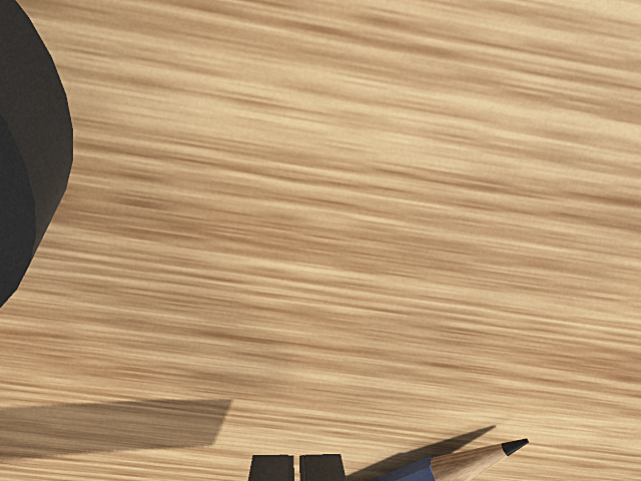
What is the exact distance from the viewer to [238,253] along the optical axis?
115mm

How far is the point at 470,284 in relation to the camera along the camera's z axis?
122mm

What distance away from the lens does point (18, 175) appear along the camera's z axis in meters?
0.081

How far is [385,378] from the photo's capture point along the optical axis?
0.456 ft

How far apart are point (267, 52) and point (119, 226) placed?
42 mm

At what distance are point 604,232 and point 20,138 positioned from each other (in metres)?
0.096

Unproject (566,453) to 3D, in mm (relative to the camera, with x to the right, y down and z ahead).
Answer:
(60, 52, 159)

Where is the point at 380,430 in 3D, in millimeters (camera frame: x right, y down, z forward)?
(14, 45, 151)

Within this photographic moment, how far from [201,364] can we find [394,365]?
0.041 m

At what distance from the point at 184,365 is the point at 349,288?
0.041m

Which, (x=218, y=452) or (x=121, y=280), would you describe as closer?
(x=121, y=280)

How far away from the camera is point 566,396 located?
145 mm

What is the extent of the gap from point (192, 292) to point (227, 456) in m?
0.057

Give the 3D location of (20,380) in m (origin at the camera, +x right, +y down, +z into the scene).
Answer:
(-0.066, 0.031, 0.136)

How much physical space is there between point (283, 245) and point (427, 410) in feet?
0.193

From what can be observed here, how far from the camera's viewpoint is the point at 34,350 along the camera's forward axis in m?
0.130

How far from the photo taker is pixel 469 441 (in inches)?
6.11

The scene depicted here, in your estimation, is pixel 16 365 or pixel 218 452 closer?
pixel 16 365

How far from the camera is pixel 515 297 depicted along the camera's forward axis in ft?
0.408

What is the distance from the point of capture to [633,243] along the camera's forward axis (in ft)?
0.382
